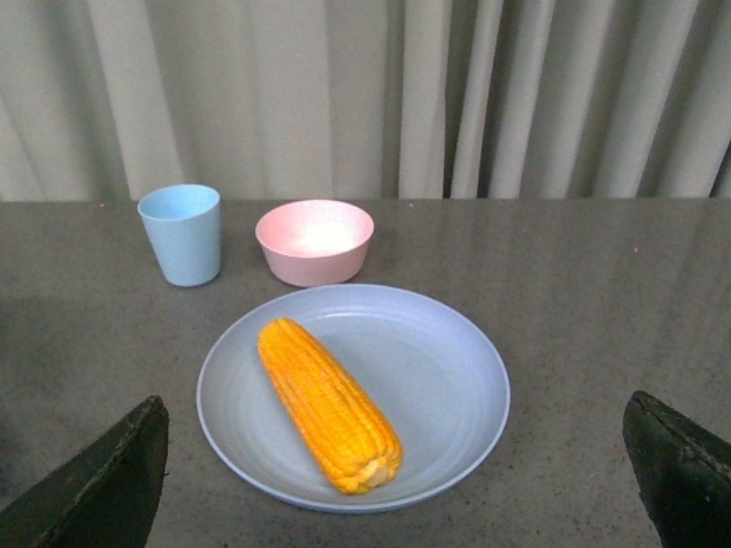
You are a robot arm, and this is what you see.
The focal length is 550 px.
Q1. what is distance of point (103,343) to the camera
A1. 47.3 cm.

Q2. Q: distance between point (257,354) and point (611,436)?
A2. 27.1 cm.

Q3. How much distance separates the camera from point (529,383)?
A3. 43.9 cm.

Q4. Of the two, point (611,436) and point (602,115), which is closest to the camera?
A4. Point (611,436).

Q5. Point (508,450) — depth?
A5. 38.1 cm.

Q6. How far is point (257,354) from me, looking through this camera?
A6. 44.1 cm.

Q7. Point (49,384): less than 20 cm from camera?
A7. No.

